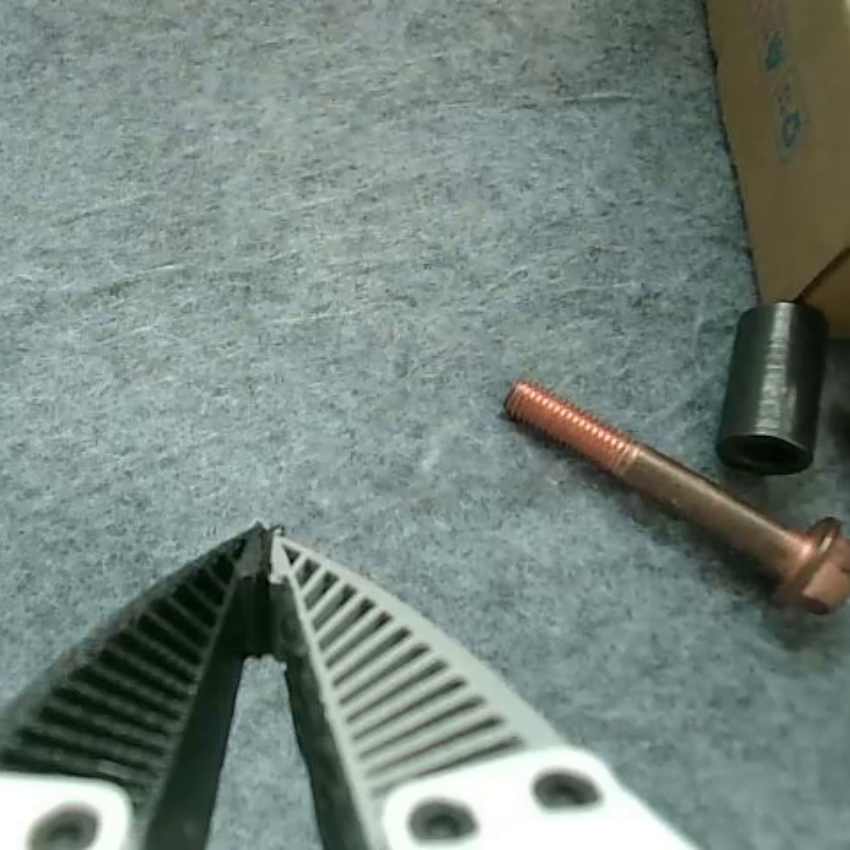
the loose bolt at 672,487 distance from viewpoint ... 16.4 centimetres
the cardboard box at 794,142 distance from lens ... 17.7 centimetres
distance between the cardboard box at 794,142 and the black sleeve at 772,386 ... 5.7 centimetres
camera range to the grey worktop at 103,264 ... 20.5 centimetres
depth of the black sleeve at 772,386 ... 16.7 centimetres
